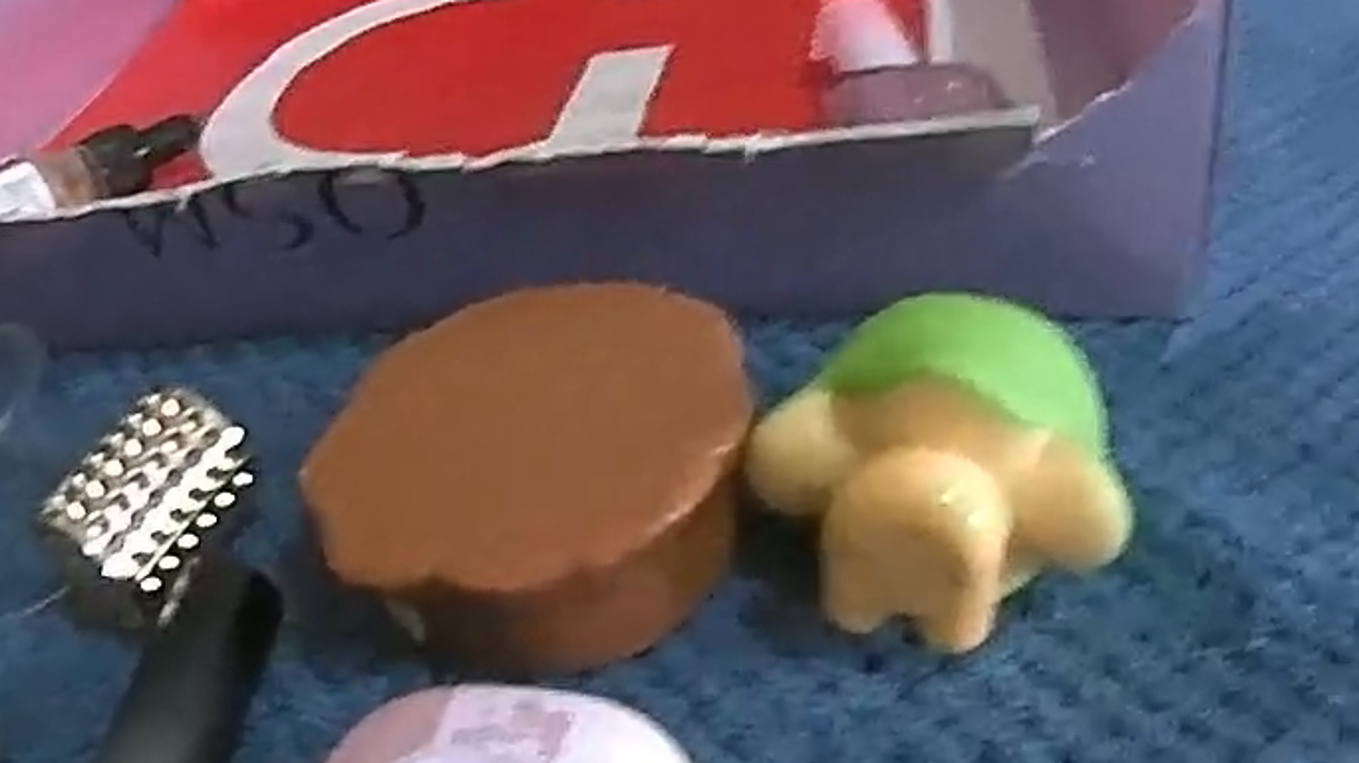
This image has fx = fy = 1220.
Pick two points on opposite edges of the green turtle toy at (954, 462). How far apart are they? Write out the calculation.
Physical span: about 4.1 cm
Edges: (821, 548), (1093, 375)
Span in the image = sqrt((1093 - 821)^2 + (548 - 375)^2) = 322 px
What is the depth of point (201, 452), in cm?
16.8
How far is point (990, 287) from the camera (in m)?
0.20
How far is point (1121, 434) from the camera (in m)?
0.18
